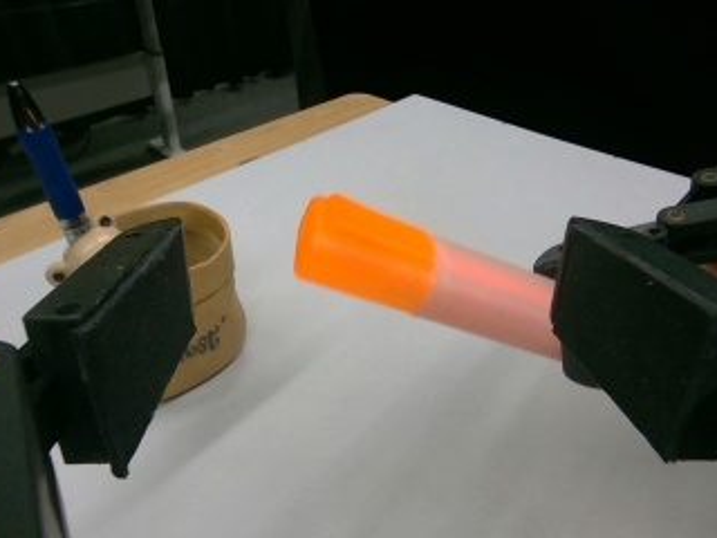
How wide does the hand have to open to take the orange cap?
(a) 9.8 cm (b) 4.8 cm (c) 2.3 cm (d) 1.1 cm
c
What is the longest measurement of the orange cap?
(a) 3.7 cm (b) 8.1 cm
a
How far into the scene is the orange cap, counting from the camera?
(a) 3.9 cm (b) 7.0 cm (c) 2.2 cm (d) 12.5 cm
d
